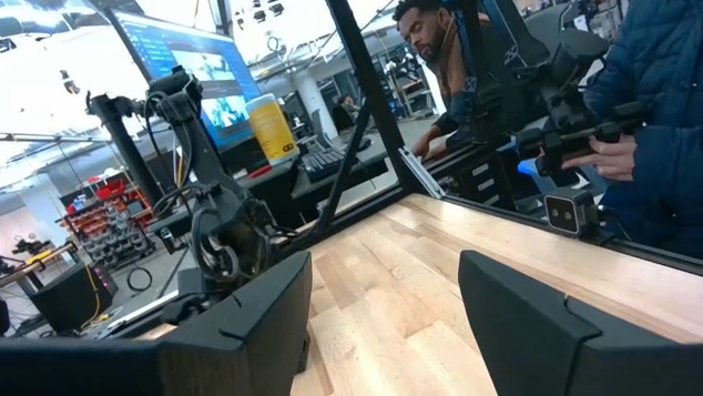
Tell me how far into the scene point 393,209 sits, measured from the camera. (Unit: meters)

0.781 meters

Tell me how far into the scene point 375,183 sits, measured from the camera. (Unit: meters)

1.074 meters

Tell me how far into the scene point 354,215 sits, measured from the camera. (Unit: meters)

0.800 meters

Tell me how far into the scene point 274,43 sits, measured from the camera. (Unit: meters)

4.288 meters

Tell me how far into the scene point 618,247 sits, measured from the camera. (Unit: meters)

0.371 meters

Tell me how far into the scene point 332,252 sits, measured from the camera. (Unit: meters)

0.697 meters

